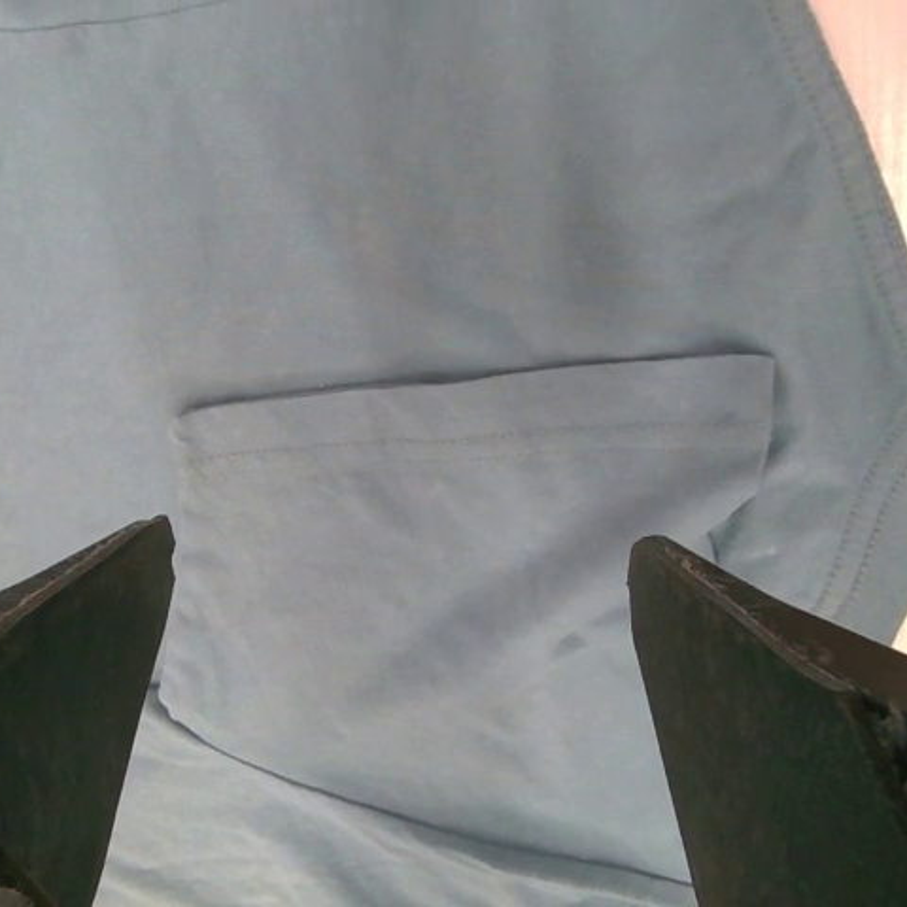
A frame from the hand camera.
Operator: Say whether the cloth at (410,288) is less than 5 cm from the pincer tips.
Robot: Nope
